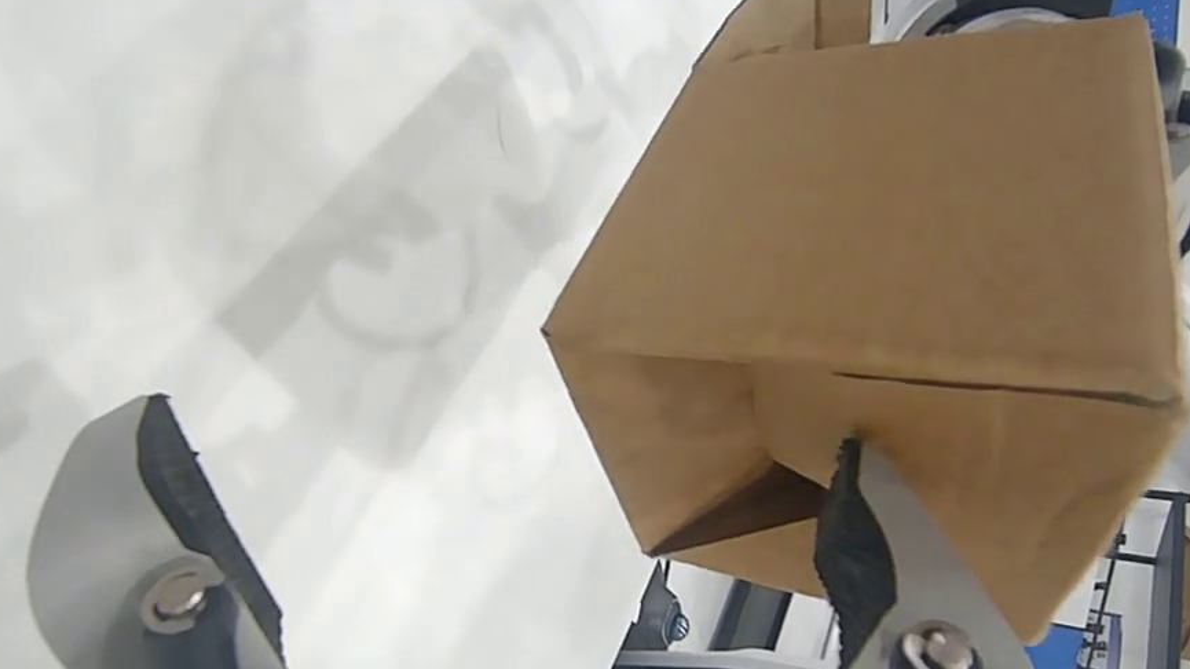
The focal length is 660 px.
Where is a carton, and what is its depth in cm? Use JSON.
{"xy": [914, 227], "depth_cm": 9.9}
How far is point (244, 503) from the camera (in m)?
0.215
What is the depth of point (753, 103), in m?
0.137
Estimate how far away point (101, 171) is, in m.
0.174
